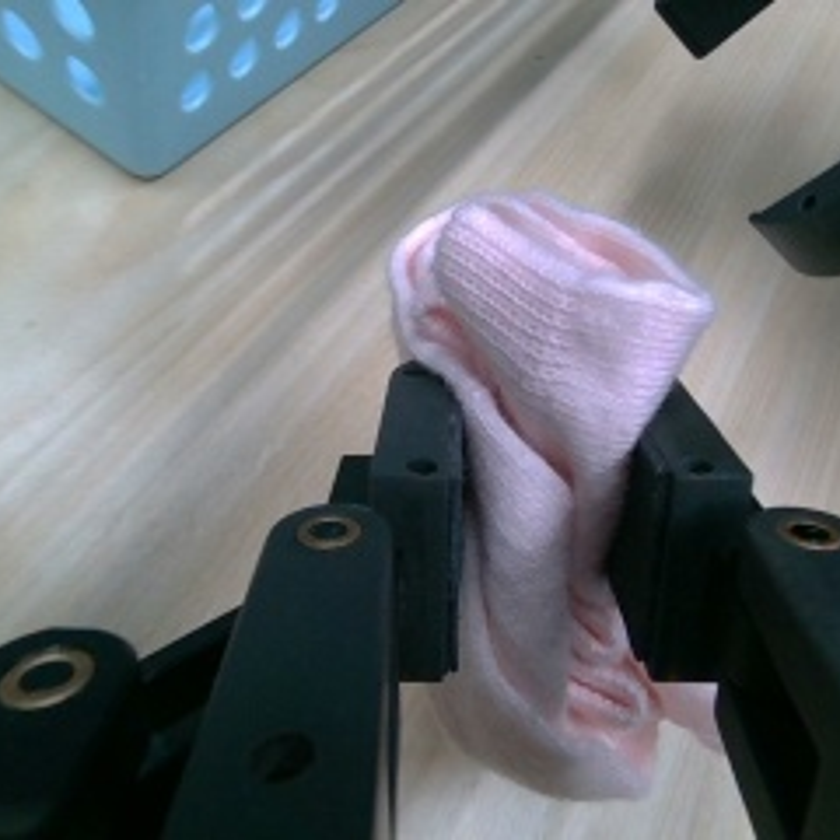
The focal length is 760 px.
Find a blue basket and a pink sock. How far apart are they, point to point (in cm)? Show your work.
Blue basket: pixel (145, 71), depth ≈ 14.0 cm
Pink sock: pixel (551, 313), depth ≈ 8.5 cm
Gap across the image ≈ 8.7 cm
Depth gap = 14.0 - 8.5 = 5.5 cm
Straight-line distance = sqrt(gap across the image^2 + depth gap^2) = sqrt(8.7^2 + 5.5^2) = 10.3 cm
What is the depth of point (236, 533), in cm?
14.4
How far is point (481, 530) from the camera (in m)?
0.093
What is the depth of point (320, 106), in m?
0.195
